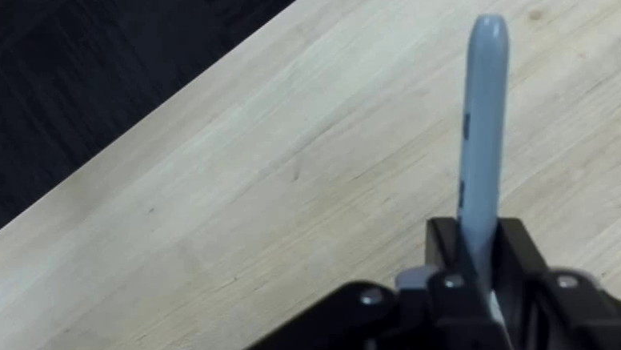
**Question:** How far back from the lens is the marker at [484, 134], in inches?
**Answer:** 6.0

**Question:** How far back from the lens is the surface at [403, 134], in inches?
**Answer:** 11.9

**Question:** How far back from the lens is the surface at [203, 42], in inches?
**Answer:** 49.1

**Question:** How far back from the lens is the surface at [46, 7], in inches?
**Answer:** 51.8

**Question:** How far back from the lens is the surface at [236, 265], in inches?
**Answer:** 12.3

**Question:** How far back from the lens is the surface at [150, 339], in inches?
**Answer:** 12.5

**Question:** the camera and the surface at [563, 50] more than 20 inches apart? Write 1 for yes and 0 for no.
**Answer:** 0

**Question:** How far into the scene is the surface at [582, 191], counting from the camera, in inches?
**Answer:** 11.1

